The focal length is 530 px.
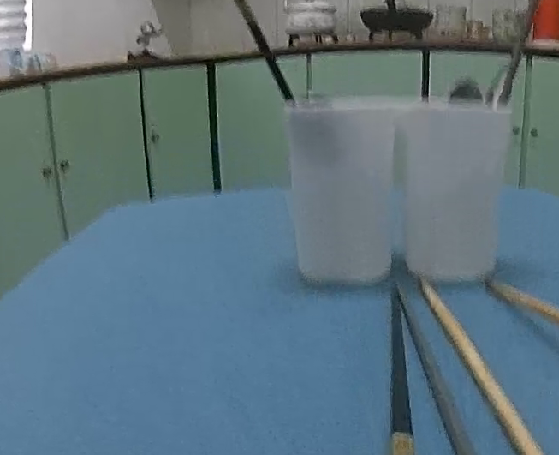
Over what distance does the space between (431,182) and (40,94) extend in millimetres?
1499

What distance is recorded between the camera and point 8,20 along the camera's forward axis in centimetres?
186.9

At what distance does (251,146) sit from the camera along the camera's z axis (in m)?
2.26

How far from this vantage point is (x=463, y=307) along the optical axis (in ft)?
0.99

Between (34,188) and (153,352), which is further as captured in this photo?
(34,188)

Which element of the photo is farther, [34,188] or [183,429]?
[34,188]

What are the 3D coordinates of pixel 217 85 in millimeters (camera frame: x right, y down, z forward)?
(-294, -632, 2266)

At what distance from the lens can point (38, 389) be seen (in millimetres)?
257

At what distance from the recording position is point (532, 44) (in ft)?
5.30

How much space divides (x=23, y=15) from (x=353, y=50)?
140.2 centimetres

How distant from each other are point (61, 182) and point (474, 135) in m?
1.54

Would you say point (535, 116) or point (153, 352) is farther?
point (535, 116)

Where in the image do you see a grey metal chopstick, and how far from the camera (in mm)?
(453, 420), 196 mm

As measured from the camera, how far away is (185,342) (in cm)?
29.1

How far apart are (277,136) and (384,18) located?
656 millimetres

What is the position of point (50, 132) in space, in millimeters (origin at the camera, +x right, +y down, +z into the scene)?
(-740, -327, 1550)

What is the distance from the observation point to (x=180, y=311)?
333mm

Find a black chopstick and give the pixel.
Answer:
[400,374]

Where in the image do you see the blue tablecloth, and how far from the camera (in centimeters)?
[103,406], 23.8 centimeters

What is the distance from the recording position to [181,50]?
2.85 meters
